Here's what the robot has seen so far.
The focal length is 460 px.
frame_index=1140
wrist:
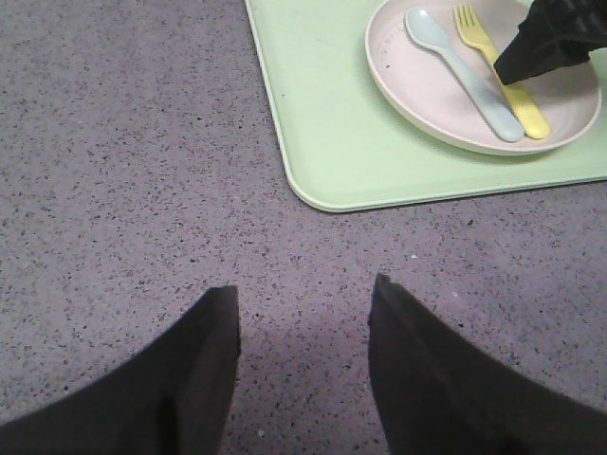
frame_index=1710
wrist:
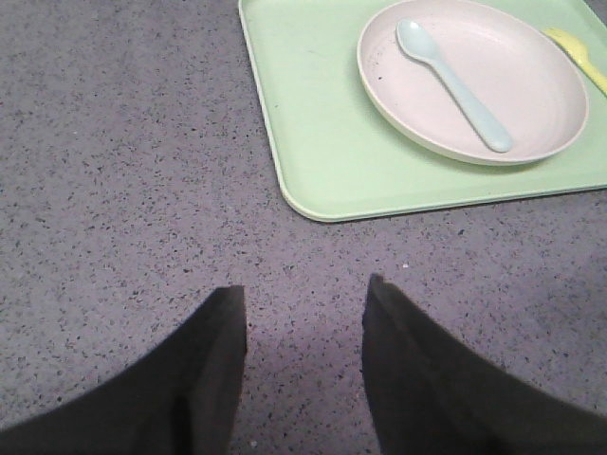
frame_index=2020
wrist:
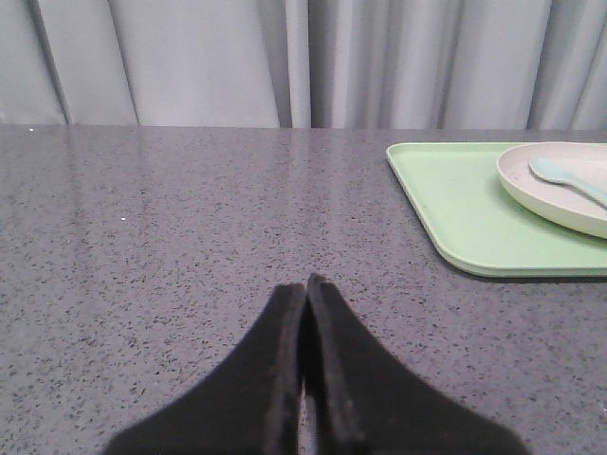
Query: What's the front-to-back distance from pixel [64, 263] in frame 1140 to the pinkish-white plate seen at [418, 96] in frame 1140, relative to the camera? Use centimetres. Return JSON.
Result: {"estimate_cm": 10.8}
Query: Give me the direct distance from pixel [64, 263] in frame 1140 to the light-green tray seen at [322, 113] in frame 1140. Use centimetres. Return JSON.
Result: {"estimate_cm": 21.2}
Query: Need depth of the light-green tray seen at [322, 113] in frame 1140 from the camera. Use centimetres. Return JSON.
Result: {"estimate_cm": 37.0}
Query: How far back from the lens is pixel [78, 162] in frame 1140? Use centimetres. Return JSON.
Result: {"estimate_cm": 32.0}
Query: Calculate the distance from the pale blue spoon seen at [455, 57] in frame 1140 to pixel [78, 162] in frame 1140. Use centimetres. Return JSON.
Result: {"estimate_cm": 31.5}
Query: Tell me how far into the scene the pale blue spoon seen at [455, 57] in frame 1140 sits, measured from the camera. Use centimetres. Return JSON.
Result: {"estimate_cm": 40.8}
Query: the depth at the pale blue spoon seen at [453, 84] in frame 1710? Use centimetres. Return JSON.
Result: {"estimate_cm": 40.6}
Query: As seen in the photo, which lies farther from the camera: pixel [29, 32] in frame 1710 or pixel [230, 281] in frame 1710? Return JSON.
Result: {"estimate": "pixel [29, 32] in frame 1710"}
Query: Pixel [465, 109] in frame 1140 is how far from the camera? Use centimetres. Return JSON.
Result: {"estimate_cm": 38.4}
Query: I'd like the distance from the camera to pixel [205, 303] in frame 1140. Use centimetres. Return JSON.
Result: {"estimate_cm": 10.4}
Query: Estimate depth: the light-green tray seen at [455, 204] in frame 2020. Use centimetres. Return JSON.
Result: {"estimate_cm": 43.4}
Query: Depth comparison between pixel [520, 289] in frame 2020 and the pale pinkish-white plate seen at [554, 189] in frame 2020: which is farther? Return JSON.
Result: {"estimate": "pale pinkish-white plate seen at [554, 189] in frame 2020"}
